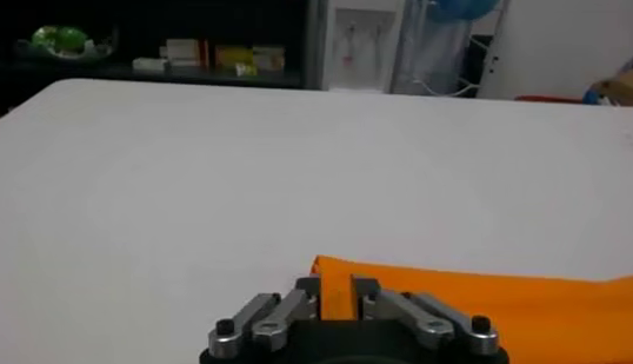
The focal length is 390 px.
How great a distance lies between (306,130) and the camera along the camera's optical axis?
0.50 m

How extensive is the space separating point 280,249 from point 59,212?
0.19 meters

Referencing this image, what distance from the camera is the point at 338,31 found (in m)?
1.52

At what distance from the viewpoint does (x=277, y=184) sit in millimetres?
385

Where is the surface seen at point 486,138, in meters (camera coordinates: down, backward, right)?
(-0.058, -0.516, 0.229)

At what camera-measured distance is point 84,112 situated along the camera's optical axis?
49.1cm

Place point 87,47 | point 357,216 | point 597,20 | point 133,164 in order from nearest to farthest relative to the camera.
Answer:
point 357,216 < point 133,164 < point 87,47 < point 597,20

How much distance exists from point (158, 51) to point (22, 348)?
1821mm

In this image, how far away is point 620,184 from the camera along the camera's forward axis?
0.43 metres

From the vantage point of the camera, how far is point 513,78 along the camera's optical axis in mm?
2087

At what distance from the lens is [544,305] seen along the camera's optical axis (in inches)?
10.62

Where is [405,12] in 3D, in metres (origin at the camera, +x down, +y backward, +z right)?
(-0.711, -1.632, 0.374)

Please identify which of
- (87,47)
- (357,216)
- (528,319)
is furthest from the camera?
(87,47)

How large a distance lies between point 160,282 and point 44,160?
0.23 metres

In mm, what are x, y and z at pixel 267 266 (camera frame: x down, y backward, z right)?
(64, -290, -37)

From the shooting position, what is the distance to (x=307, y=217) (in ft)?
1.13

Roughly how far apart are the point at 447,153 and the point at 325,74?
1.21 metres

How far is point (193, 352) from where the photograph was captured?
0.23 m

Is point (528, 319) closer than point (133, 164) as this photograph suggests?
Yes

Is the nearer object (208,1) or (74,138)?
(74,138)

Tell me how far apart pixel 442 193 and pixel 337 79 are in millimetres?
1306

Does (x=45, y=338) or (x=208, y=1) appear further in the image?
(x=208, y=1)

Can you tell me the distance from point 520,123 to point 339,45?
1.10 meters
